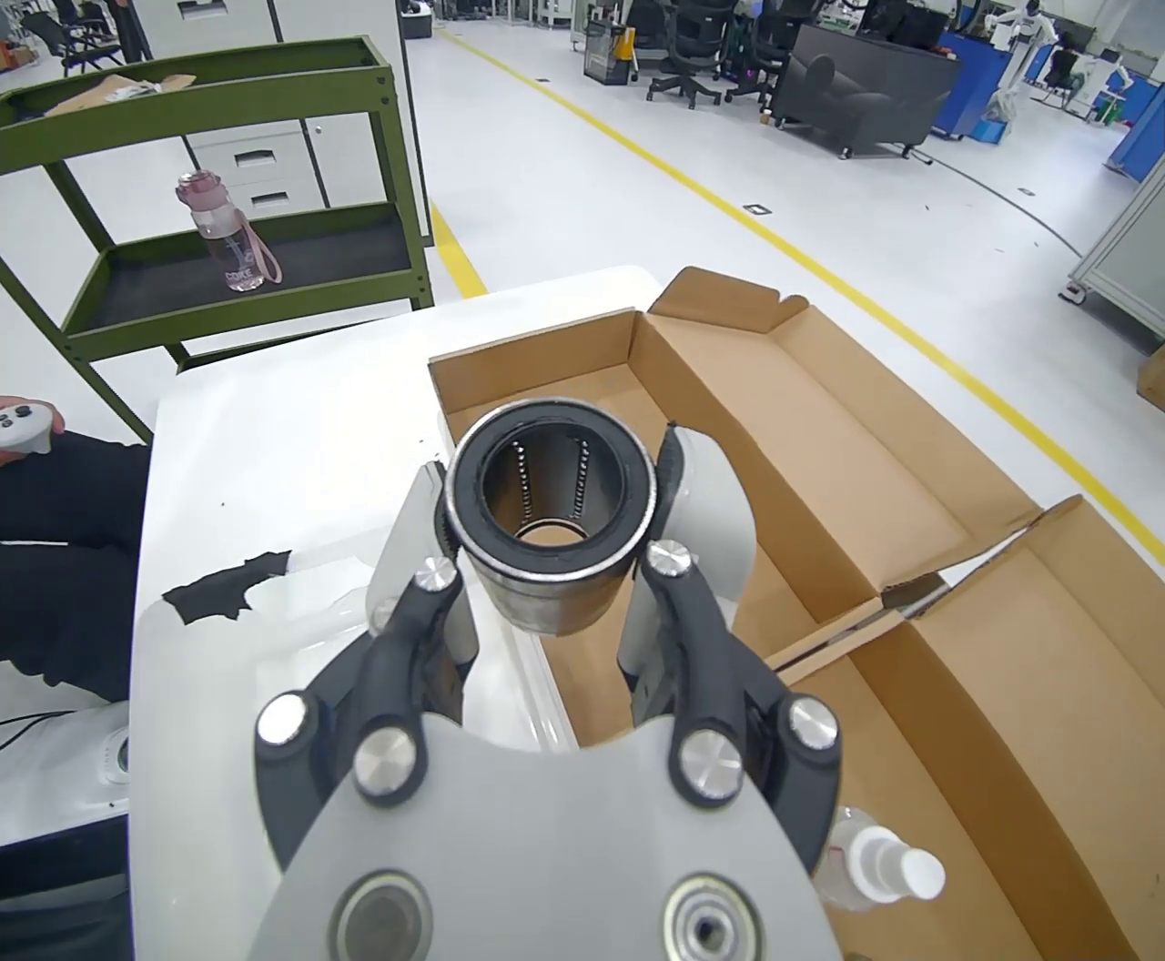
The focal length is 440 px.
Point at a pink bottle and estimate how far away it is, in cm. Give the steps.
Location: (240, 255)
Endpoints: (206, 242), (247, 219)
Apparent size = √((247 - 206)² + (242 - 219)²) = 47 px
Real size ≈ 8.8 cm
Distance from the camera = focal length × real size / apparent size = 440 × 8.8 / 47 = 82.4 cm
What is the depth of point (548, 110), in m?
2.828
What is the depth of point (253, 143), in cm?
138.0
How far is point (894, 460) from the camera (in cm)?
40.4
